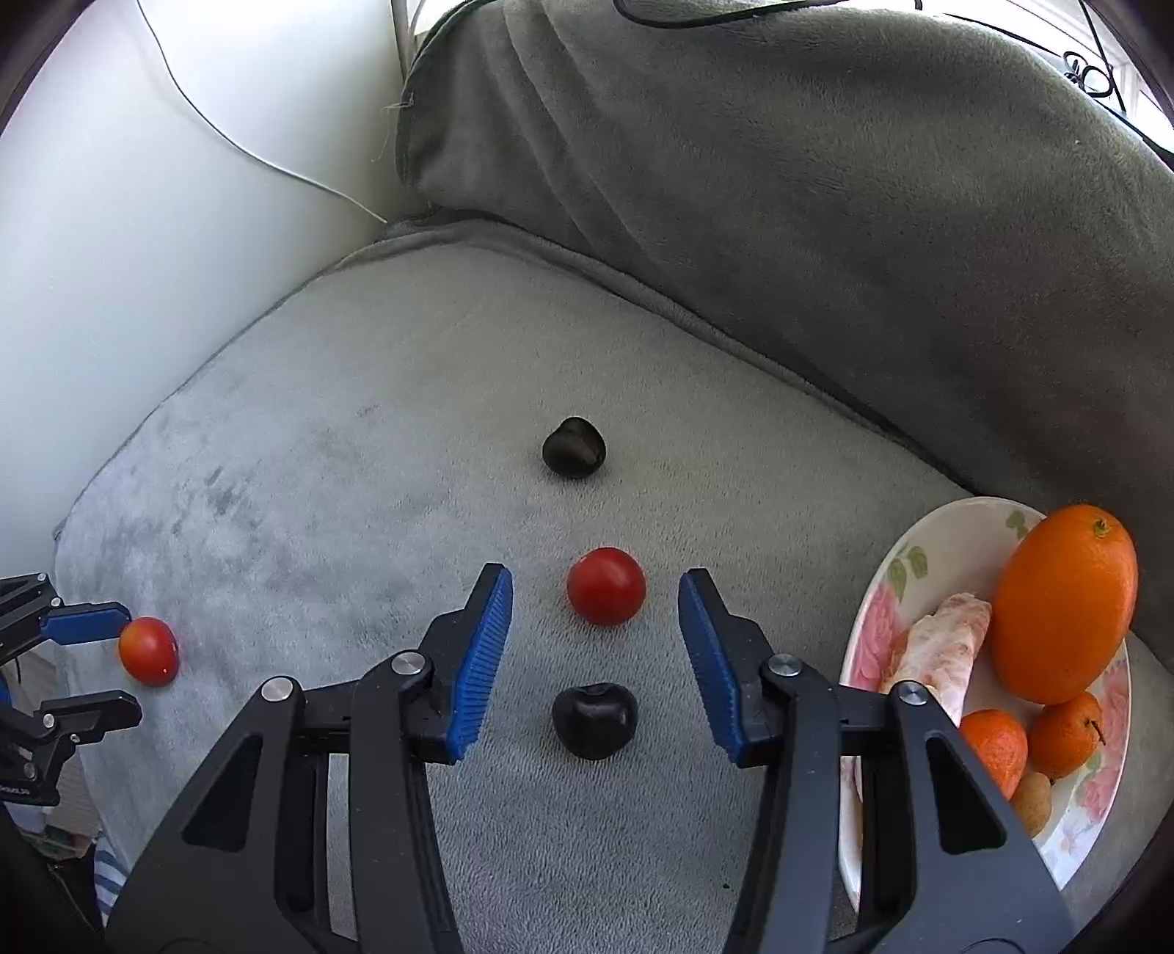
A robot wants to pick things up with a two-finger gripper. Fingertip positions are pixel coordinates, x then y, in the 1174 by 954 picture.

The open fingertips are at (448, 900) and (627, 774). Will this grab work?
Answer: No

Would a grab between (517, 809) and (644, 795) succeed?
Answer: No

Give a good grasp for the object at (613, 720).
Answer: [[522, 737], [670, 704]]

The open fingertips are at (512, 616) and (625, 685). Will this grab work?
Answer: No

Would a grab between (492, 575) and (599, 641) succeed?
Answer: No

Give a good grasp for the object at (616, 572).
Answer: [[536, 592], [677, 593]]

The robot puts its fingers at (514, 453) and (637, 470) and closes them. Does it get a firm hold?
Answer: Yes

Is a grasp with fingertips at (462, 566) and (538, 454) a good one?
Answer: No

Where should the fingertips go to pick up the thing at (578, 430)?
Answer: [[530, 450], [622, 457]]

